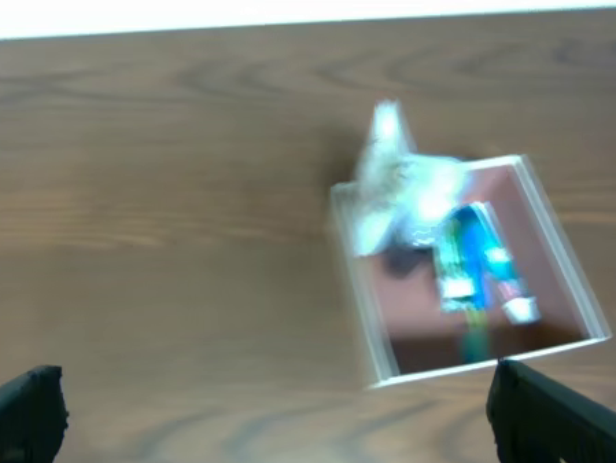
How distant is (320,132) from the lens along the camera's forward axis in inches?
23.65

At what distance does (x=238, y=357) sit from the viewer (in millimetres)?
476

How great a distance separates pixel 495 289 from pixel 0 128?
2.230ft

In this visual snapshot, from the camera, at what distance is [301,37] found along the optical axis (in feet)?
2.20

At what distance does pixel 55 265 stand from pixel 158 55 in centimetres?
34.5

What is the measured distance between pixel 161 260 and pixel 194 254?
4.0 cm

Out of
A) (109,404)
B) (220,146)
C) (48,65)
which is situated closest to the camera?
(109,404)

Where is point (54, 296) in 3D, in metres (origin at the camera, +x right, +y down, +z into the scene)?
(-0.297, 0.076, 0.494)

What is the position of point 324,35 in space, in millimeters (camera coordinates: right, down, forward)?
(23, -296, 673)

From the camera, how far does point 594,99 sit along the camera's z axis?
0.64 meters

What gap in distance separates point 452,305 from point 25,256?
503 millimetres

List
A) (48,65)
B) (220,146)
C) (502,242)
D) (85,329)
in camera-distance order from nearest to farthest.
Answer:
(85,329) < (502,242) < (220,146) < (48,65)

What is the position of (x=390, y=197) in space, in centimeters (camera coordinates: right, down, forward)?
(6.7, -2.8, 37.7)

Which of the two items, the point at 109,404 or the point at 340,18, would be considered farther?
the point at 340,18

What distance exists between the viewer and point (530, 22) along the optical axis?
694mm

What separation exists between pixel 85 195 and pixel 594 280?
0.62 metres

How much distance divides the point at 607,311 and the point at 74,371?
584 mm

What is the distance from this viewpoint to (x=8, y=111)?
0.60 meters

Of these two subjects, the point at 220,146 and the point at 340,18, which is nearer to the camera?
the point at 220,146

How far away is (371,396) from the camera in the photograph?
466mm

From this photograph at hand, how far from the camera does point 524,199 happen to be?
19.00 inches

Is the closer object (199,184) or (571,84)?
(199,184)

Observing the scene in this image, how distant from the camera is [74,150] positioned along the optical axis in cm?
57.7
